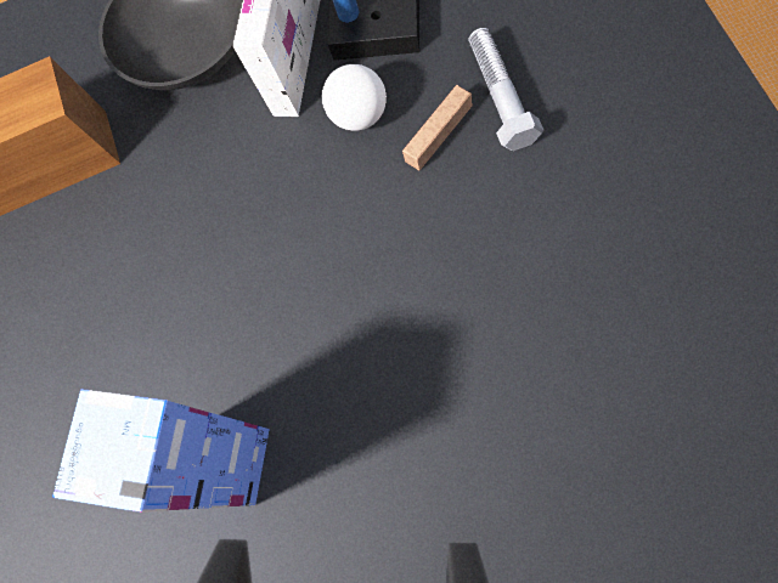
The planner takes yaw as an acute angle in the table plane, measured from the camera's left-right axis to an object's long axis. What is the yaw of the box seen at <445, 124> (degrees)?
52

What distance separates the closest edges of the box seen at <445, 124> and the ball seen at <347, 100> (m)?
0.03

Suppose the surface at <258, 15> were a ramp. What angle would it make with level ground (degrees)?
0

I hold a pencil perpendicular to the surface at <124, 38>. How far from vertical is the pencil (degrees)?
49

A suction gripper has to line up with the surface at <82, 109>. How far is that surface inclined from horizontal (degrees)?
90

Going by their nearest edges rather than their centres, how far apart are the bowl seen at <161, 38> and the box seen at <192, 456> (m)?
0.23

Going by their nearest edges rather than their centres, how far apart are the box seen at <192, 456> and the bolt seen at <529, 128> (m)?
0.23

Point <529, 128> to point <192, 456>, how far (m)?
0.28

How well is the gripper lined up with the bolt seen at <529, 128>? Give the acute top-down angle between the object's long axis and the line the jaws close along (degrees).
72

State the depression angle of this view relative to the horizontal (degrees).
71

